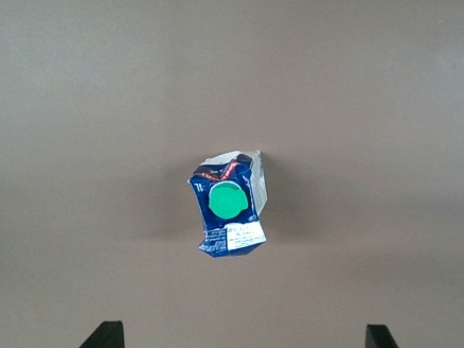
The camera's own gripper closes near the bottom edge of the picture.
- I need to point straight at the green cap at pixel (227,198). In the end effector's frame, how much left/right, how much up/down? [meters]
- left by 0.031 meters, up by 0.024 meters
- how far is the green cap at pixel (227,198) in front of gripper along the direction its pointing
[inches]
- 8.1 inches
